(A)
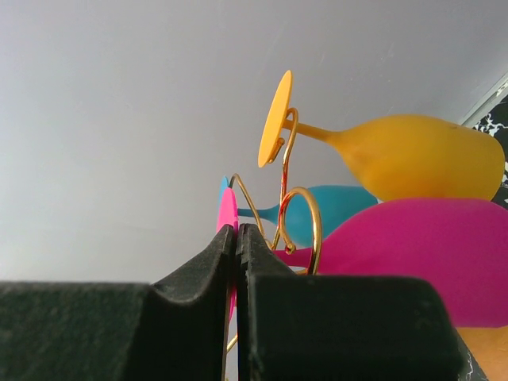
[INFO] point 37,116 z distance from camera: 45.9 centimetres.
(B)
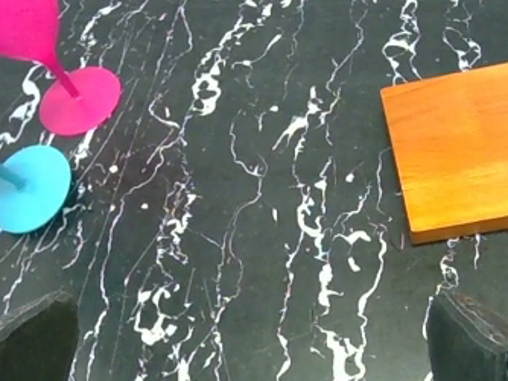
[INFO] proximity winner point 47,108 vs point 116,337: Point 116,337.
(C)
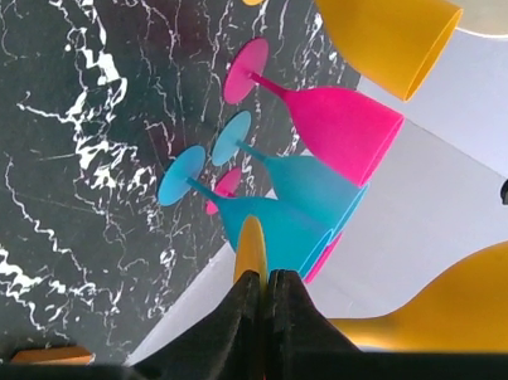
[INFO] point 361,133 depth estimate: 44.9 centimetres.
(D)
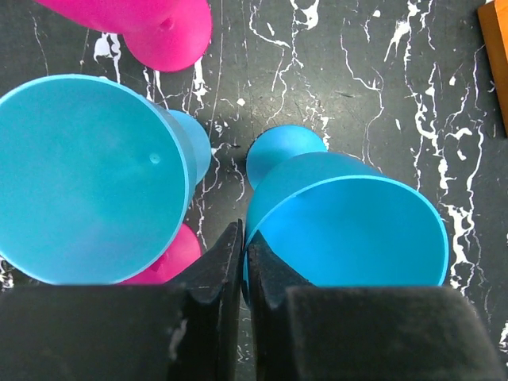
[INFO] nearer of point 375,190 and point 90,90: Point 90,90.
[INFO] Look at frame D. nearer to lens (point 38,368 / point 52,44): Point 38,368.
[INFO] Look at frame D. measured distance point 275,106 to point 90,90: 17.6 centimetres.
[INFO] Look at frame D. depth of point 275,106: 27.3 centimetres.
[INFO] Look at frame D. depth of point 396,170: 28.8 centimetres.
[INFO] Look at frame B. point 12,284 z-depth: 44.9 centimetres.
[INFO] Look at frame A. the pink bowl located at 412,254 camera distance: 14.8 centimetres.
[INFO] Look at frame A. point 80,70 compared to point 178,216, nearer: Point 80,70.
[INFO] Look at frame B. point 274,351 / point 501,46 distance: 28.7 centimetres.
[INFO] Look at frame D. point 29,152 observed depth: 13.5 centimetres.
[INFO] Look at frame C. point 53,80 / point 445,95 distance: 81.1 centimetres.
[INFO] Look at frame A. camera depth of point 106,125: 47.8 centimetres.
